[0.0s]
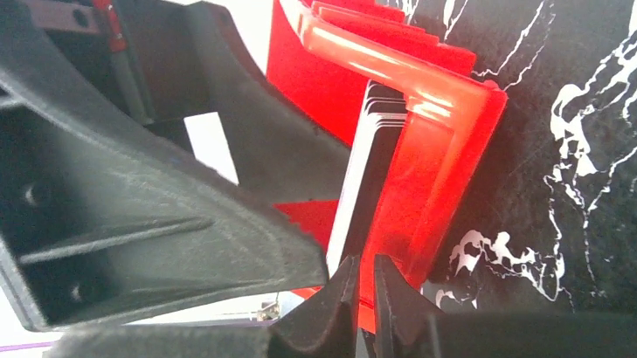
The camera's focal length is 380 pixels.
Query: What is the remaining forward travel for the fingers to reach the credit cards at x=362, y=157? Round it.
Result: Roughly 2cm.
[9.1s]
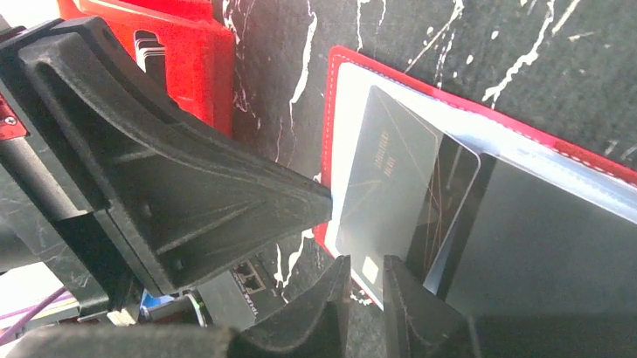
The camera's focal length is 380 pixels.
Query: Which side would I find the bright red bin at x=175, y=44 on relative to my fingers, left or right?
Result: Left.
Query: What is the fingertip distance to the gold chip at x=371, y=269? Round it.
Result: Roughly 2cm.
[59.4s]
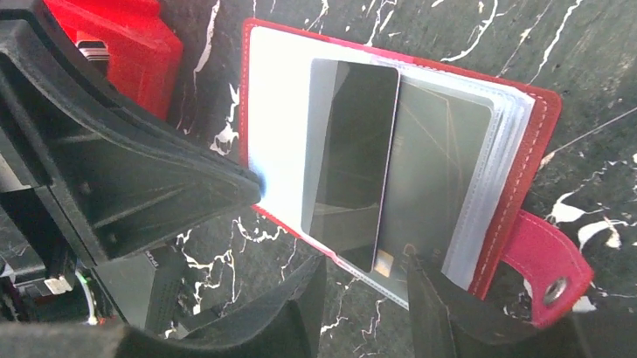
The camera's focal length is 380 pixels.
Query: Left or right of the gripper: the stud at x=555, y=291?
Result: Right.
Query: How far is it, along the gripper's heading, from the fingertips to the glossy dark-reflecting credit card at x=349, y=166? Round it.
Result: Roughly 4cm.
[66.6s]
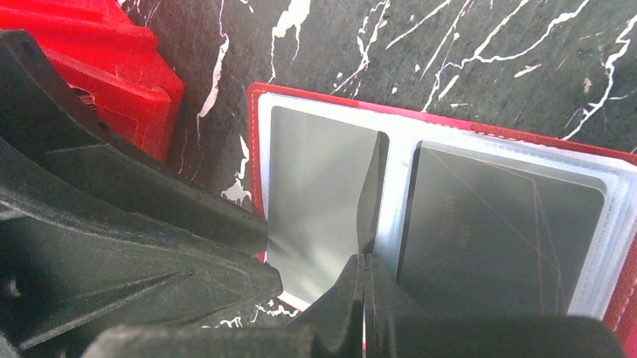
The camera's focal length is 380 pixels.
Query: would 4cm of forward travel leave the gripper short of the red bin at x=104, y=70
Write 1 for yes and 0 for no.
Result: 1
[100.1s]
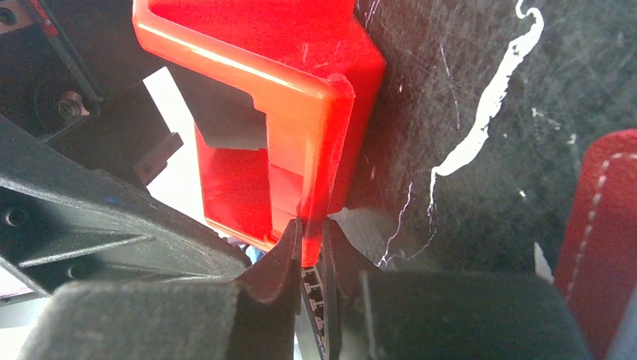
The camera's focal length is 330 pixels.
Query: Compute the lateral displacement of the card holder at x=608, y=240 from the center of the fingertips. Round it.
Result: Right 5cm.
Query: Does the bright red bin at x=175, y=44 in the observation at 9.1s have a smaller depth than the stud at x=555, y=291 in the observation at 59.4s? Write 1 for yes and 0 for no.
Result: 0
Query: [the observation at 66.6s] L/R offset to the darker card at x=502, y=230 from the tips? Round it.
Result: Right 4cm.
